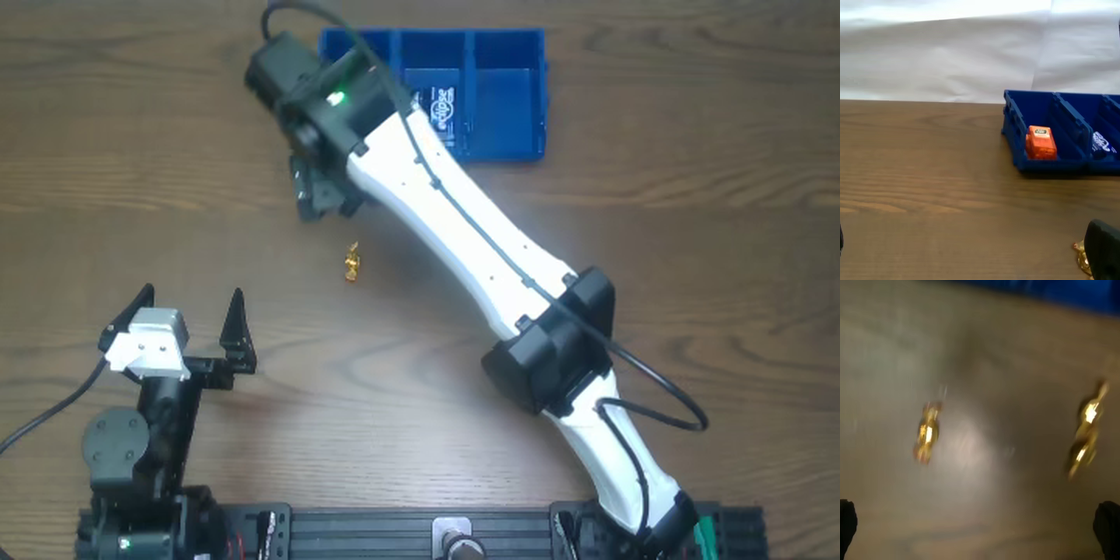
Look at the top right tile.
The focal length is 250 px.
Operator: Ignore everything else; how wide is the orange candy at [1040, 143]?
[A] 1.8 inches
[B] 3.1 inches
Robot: A
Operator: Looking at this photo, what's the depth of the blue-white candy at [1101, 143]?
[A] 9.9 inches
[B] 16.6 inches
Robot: B
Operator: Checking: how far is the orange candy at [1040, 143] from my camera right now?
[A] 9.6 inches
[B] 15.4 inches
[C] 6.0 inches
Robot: B
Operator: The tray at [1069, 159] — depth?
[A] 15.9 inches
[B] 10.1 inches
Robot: A
